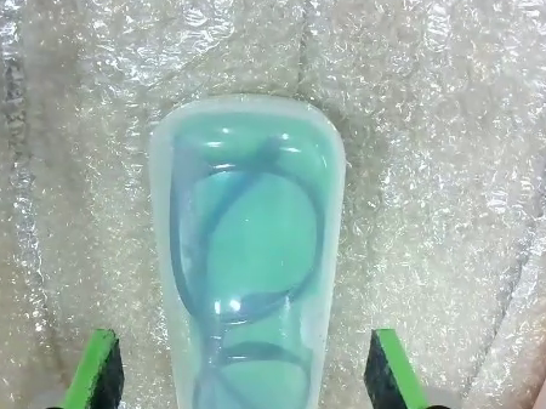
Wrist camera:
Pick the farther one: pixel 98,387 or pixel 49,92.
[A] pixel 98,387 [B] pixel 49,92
B
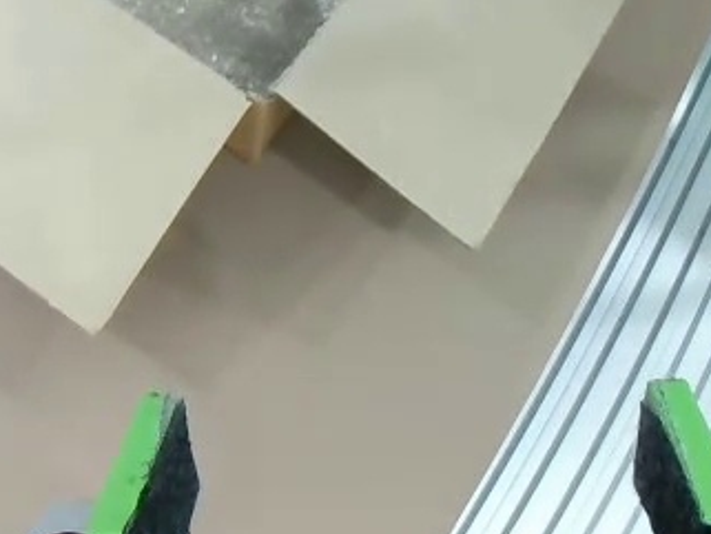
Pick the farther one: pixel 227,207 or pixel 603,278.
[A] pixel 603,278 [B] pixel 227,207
A
